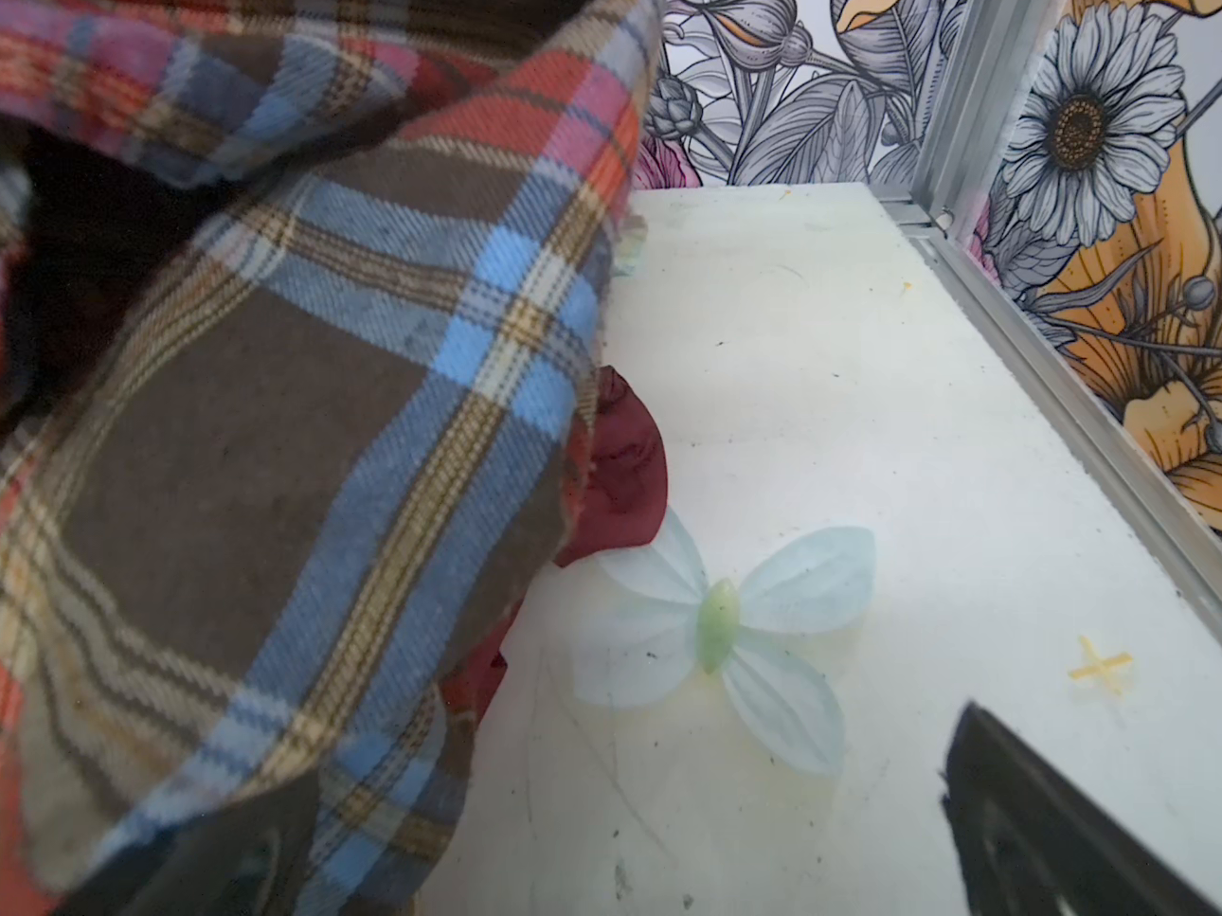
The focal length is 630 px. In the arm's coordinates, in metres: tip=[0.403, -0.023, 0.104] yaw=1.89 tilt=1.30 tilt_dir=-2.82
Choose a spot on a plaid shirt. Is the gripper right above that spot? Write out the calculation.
Plaid shirt: pixel (197, 77)
Going straight down, the gripper lands at: (622, 901)
Gap right in the image ≈ -0.055 m
Gap up in the image ≈ 0.050 m
Image right, in the arm's axes = (cos(yaw), sin(yaw)) = (cos(1.89), sin(1.89)) = (-0.314, 0.949)
Image up, in the arm's axes = (-sin(yaw), cos(yaw)) = (-0.949, -0.314)
Move = gap right * image right + gap up * image up = -0.055 * (-0.314, 0.949) + 0.050 * (-0.949, -0.314) = (-0.030, -0.068) m
Target = tip + move = (0.403, -0.023) + (-0.030, -0.068) = (0.373, -0.091) m
Distance to move = sqrt((-0.030)^2 + (-0.068)^2) = 0.074 m
Lined up (within 0.02 m)? 0.074 >= 0.02, so no
